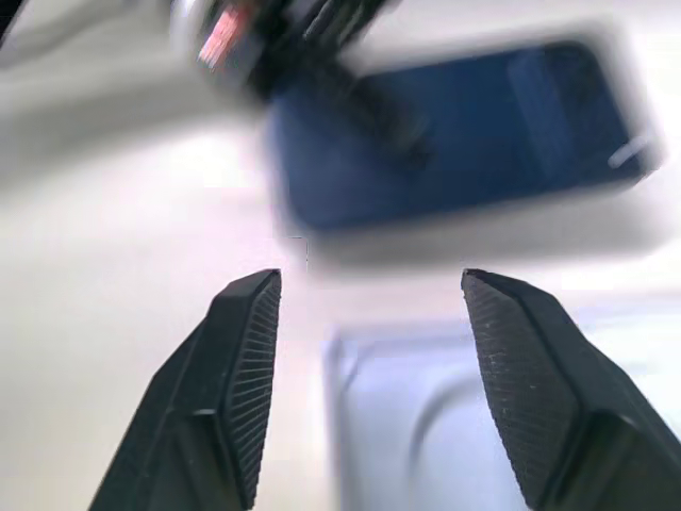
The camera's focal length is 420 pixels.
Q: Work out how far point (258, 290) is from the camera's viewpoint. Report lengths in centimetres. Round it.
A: 8 centimetres.
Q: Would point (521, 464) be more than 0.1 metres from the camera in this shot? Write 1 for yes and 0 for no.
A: 0
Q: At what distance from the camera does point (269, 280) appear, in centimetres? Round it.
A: 9 centimetres.
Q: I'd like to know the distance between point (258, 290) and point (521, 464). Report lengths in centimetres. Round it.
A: 6 centimetres.
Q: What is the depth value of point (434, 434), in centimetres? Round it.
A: 14 centimetres.
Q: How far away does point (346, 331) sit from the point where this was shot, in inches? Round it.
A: 6 inches.
